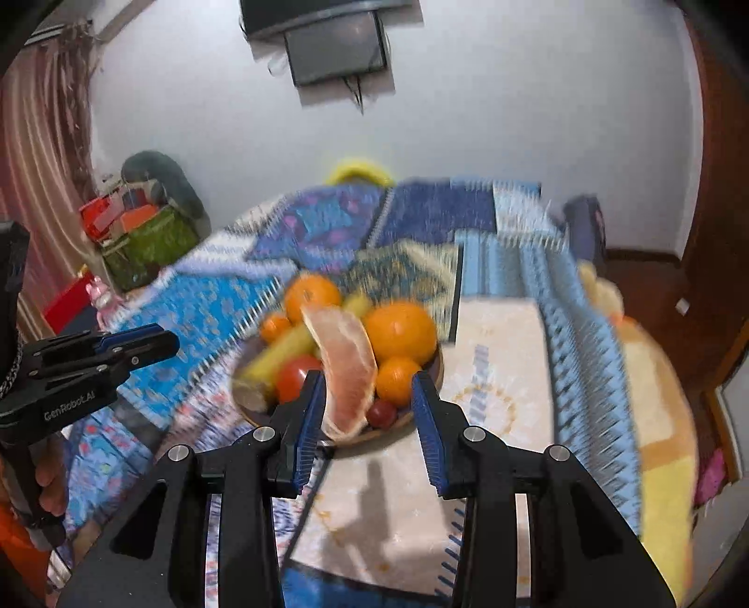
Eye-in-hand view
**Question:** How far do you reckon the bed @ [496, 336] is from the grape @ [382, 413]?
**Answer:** Around 5.5 inches.

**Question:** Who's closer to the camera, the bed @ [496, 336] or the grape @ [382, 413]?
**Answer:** The grape.

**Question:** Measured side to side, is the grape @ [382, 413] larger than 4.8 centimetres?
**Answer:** no

